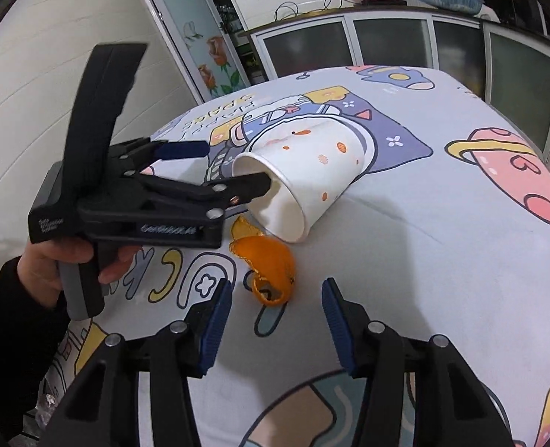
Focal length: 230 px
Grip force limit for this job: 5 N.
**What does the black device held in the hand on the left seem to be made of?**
It seems to be made mostly of black plastic, with some metal screws.

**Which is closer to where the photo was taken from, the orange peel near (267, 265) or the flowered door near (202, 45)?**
the orange peel

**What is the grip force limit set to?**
5 N

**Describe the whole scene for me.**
A hand in a dark sleeve holds a black gripper device over a table covered with a colourful cartoon print. A white cup with orange spots is tipped over on the table, with a small shiny orange item near it. Behind the table are a pale wall, a cabinet with dark panels and a panel with a flower design.

